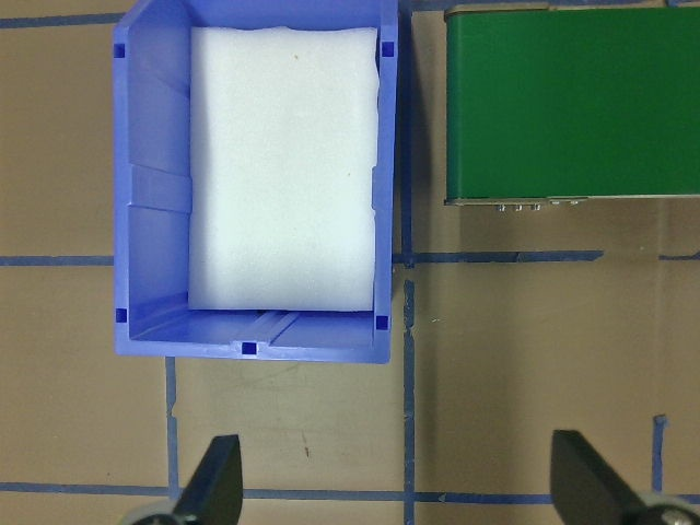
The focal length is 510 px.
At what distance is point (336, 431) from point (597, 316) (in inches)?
10.96

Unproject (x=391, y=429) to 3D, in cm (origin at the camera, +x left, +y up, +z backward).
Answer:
(-3.6, -16.6, -50.5)

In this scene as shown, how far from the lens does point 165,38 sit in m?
0.424

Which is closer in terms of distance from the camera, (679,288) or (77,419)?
(679,288)

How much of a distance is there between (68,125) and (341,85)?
282 millimetres

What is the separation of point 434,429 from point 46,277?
425 mm

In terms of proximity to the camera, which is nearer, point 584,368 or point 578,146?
point 578,146

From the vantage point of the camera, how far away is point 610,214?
47.7 centimetres

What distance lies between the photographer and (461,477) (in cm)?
50.3

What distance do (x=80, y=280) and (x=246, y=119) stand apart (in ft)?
0.793

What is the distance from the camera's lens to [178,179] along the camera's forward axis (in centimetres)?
44.4

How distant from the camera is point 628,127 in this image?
40.6 cm

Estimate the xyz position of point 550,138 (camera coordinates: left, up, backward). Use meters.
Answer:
(-0.159, 0.101, -0.410)

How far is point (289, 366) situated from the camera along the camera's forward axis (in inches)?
20.01

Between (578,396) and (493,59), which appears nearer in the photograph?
(493,59)

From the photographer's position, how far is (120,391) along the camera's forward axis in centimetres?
52.3

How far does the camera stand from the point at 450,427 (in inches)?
19.70

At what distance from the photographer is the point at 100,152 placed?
20.00 inches

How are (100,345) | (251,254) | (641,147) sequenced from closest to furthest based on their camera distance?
(641,147), (251,254), (100,345)

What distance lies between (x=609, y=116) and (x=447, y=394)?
0.287 m

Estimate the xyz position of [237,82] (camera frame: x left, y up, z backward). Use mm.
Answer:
(107, 165, -463)

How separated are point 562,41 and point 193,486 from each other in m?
0.424

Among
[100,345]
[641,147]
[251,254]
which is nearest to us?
[641,147]
